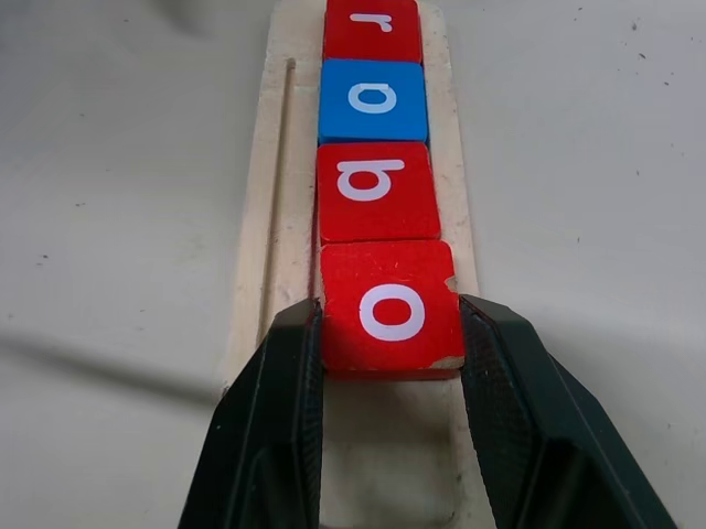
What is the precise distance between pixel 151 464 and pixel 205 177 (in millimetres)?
74

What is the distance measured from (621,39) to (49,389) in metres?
0.210

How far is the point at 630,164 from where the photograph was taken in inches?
5.21

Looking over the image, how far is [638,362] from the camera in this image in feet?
0.344

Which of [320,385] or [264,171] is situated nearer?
[320,385]

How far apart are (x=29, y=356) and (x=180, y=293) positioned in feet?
0.118

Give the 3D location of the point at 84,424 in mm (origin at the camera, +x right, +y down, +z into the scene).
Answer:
(-57, 35, 94)

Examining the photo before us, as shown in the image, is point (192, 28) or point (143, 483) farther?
point (192, 28)

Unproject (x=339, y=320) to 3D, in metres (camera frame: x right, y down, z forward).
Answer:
(-0.002, 0.012, 0.091)

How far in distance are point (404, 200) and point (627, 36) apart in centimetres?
12.3

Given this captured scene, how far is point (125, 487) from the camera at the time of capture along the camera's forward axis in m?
0.089

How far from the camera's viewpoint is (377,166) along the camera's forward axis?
0.113 metres

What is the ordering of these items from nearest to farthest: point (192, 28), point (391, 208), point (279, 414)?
point (279, 414) → point (391, 208) → point (192, 28)

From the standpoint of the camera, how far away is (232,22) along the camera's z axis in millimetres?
151

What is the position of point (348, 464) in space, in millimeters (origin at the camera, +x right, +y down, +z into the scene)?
(0, 42, 91)

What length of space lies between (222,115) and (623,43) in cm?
14.5

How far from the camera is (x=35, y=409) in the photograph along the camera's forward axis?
0.095 meters

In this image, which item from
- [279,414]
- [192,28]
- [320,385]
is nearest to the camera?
[279,414]

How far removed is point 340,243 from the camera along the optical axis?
10.1 cm

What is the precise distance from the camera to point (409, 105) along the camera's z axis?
0.123 meters

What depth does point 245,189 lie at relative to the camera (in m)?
0.121

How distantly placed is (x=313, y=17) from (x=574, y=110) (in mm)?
93

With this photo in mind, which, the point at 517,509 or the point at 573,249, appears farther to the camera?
the point at 573,249
